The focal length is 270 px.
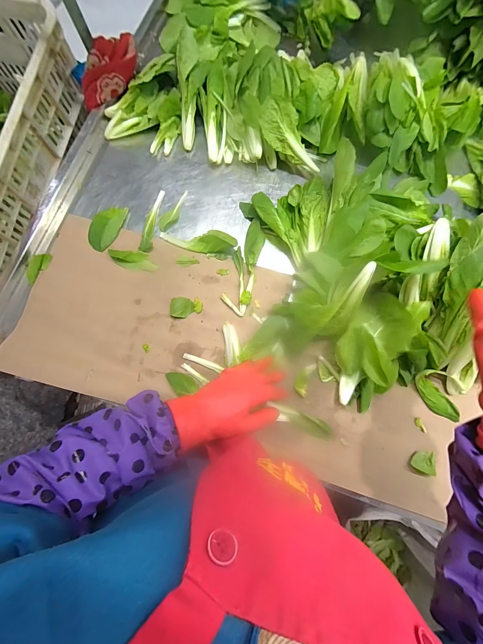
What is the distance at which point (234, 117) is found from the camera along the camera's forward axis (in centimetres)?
49.0

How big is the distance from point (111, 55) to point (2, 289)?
46.0 centimetres

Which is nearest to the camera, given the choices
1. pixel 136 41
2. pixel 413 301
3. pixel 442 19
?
pixel 413 301

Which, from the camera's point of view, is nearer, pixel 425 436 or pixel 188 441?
pixel 188 441

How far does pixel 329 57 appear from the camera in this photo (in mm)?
578

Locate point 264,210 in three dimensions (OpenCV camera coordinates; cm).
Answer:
(3.9, -18.8, 46.2)

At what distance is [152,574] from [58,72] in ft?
2.629

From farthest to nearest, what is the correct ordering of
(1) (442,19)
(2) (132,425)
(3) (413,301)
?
(1) (442,19) > (3) (413,301) > (2) (132,425)

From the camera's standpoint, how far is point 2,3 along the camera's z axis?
0.525 meters

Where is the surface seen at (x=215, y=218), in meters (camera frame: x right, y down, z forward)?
(-0.047, -0.191, 0.505)

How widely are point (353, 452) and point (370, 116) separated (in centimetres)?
56.2

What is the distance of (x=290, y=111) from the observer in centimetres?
45.7

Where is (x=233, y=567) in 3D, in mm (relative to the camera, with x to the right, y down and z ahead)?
(-5, 146, 163)

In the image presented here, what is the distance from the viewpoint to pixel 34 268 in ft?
1.526

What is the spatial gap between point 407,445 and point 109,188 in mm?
684

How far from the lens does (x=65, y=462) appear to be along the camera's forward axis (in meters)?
0.274

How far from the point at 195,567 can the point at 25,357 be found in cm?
43.9

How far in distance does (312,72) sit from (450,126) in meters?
0.263

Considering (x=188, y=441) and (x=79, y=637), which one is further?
(x=188, y=441)

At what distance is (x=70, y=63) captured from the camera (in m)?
0.568

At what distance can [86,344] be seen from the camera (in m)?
0.450

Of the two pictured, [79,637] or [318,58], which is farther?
[318,58]

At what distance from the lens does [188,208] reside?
1.659 feet
